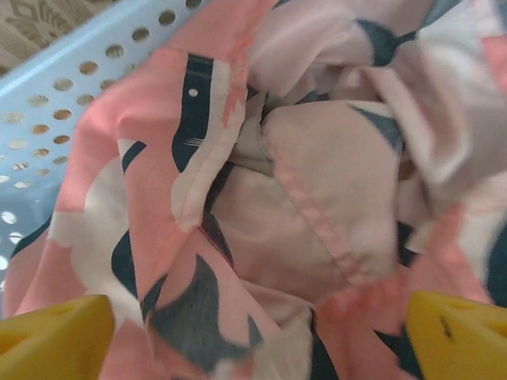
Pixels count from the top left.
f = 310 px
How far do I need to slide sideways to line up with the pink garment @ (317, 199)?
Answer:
Right: 0.025 m.
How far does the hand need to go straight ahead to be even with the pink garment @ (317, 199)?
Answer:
0.047 m.
